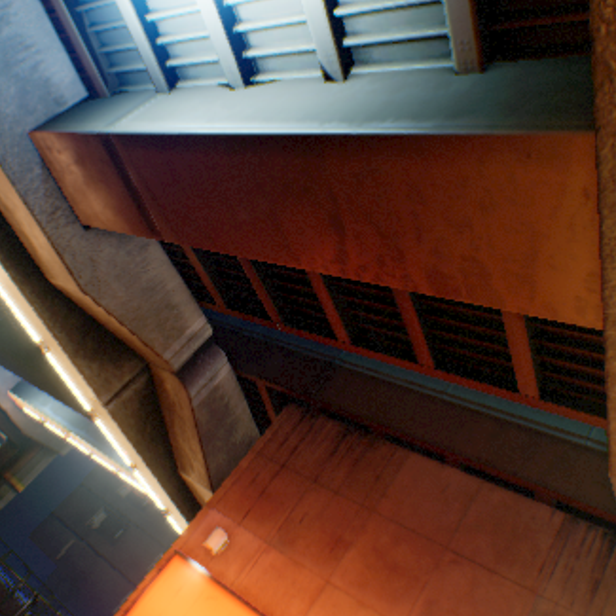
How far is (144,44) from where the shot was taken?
9033mm

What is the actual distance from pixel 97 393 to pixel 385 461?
6.99m

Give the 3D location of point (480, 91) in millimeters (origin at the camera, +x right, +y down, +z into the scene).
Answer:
(1668, -2141, 6021)

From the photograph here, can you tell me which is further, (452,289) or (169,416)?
(169,416)

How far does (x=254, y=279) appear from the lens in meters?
12.1

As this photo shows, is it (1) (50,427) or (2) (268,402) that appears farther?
(1) (50,427)

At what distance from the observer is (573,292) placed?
6.00m

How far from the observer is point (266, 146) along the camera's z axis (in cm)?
711

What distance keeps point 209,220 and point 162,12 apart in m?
3.26

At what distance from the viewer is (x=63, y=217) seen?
11292mm

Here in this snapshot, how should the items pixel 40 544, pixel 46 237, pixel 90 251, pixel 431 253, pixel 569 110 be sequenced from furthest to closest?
pixel 40 544 → pixel 90 251 → pixel 46 237 → pixel 431 253 → pixel 569 110

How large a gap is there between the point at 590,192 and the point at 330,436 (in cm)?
909

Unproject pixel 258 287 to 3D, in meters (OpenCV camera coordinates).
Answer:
(-1.05, -0.46, 12.28)

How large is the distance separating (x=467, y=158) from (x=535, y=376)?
514 centimetres

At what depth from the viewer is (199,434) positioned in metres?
15.4

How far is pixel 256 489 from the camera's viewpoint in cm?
1277

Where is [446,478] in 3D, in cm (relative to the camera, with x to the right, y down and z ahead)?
(252, 315, 1179)

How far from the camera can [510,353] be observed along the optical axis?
927cm

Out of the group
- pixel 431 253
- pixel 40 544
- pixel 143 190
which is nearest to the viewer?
pixel 431 253

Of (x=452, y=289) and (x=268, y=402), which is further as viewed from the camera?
(x=268, y=402)

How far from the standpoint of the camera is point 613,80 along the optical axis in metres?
3.67

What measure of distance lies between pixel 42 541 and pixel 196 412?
125 ft

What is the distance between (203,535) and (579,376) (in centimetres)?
764
